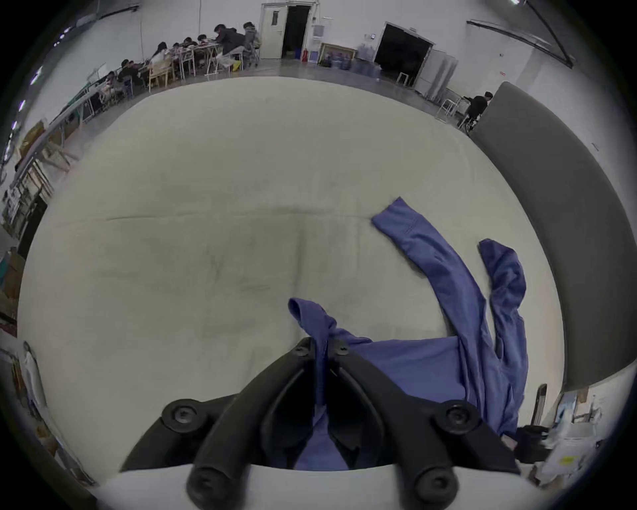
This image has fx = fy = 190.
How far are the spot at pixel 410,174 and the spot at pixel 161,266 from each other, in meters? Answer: 0.471 meters
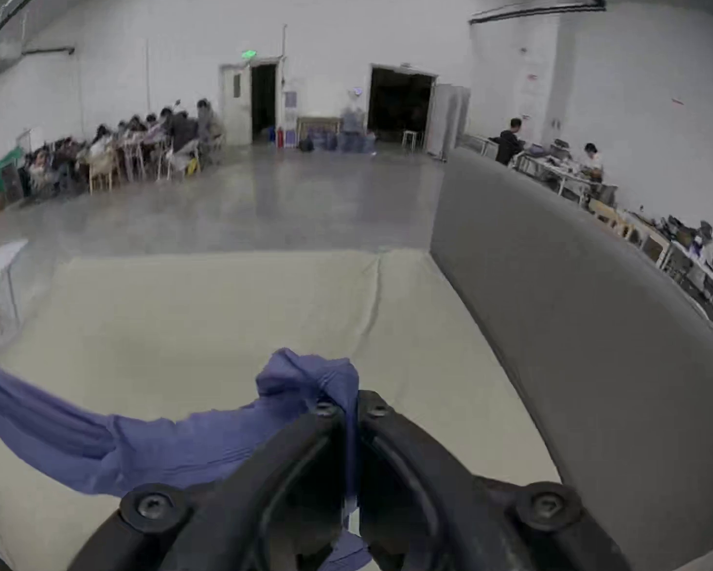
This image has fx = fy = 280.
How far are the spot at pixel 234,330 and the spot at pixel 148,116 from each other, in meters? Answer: 6.193 meters
